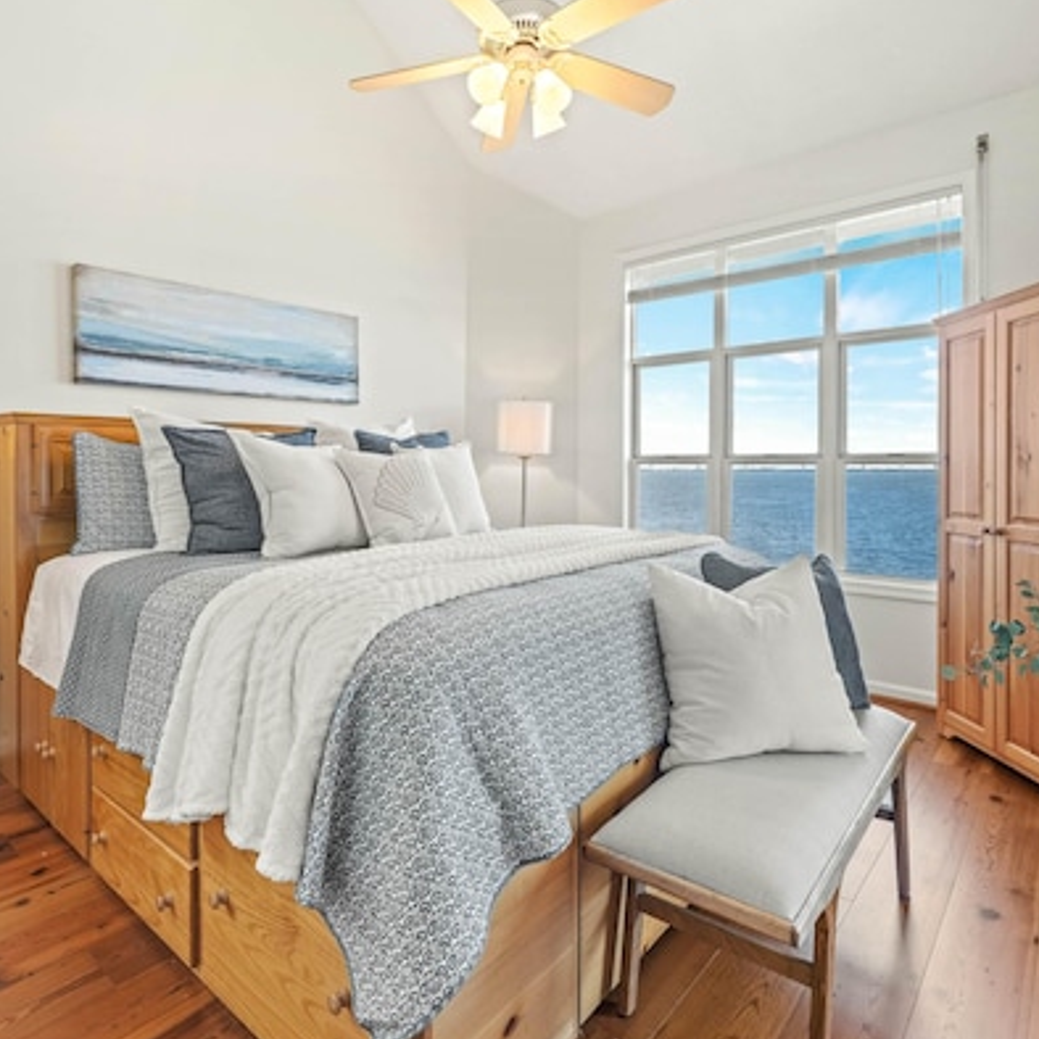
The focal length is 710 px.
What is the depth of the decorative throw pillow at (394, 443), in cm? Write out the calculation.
Opposite edges: (356, 440), (450, 443)
Physical span ≈ 38.3 cm
Apparent span = √((450 − 356)² + (443 − 440)²) = 94 px
Distance = focal length × physical span ÷ apparent span = 710 × 38.3 ÷ 94 = 289.3 cm
